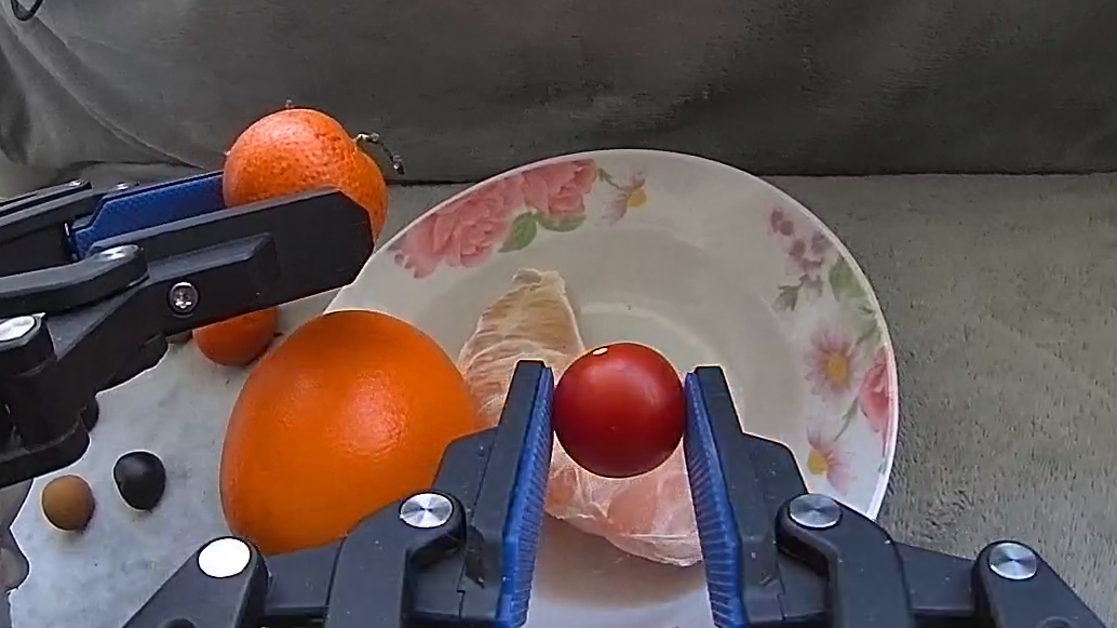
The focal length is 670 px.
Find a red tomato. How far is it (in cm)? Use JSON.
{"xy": [620, 393], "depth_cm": 11.1}
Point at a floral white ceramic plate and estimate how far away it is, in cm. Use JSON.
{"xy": [687, 257], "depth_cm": 20.5}
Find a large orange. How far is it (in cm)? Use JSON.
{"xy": [345, 418], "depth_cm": 12.8}
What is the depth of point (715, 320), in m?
0.19
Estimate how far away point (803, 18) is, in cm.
19.2
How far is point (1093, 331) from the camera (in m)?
0.16
